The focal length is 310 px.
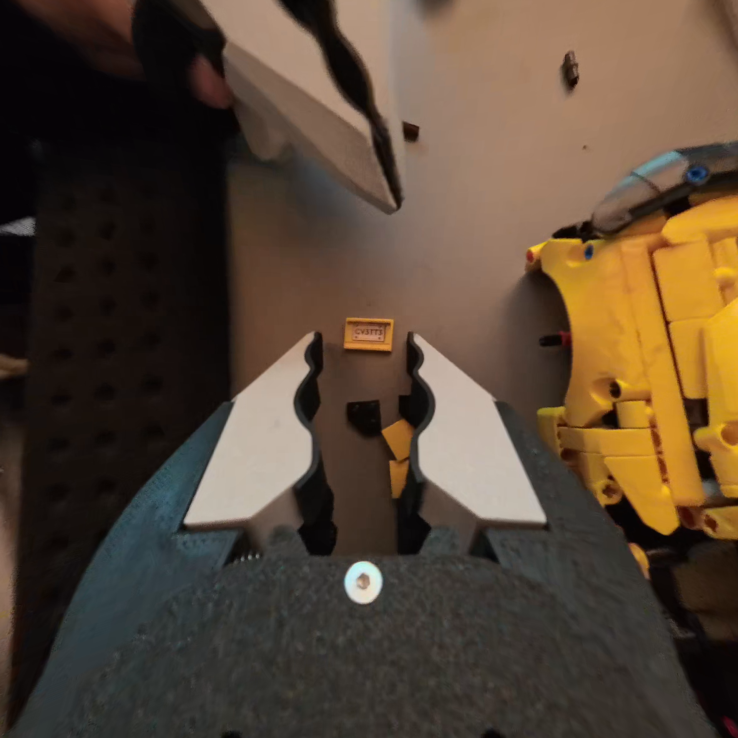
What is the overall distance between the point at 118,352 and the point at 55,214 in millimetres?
89

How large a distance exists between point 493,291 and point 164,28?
0.151 metres

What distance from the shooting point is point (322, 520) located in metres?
0.146

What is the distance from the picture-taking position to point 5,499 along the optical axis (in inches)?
6.61

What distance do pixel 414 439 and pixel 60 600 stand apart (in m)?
0.174

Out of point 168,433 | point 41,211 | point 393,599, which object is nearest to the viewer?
point 393,599

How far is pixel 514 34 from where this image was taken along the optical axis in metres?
0.173

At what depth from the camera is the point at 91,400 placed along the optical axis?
0.480 ft

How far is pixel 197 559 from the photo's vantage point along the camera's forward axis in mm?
56

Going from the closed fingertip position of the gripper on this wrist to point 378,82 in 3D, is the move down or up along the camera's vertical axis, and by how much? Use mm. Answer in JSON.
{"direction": "up", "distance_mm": 76}

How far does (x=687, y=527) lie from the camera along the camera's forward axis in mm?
96

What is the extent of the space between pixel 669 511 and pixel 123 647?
130 mm

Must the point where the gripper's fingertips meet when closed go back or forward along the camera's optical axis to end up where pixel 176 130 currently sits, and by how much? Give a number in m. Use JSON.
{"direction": "forward", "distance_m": 0.021}

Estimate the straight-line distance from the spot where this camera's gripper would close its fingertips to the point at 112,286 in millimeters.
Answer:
130

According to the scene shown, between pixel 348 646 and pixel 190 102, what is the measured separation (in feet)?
0.573

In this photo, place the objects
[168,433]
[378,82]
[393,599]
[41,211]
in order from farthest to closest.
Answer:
[41,211] > [168,433] > [378,82] > [393,599]

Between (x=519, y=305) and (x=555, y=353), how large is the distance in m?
0.028

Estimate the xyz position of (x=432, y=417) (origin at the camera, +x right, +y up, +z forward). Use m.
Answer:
(0.018, -0.014, 0.088)

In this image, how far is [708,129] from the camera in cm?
15.2

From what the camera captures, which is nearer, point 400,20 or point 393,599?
point 393,599

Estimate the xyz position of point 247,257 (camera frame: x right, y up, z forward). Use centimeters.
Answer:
(-6.7, 6.2, 17.2)

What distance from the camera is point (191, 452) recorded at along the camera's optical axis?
77 mm

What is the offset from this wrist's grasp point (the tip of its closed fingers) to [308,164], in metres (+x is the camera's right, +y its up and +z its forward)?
(-0.034, 0.102, 0.025)

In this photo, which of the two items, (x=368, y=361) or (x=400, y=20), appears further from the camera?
(x=400, y=20)

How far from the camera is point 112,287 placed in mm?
155

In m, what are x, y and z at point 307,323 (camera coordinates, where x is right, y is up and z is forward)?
(-0.032, 0.024, 0.163)
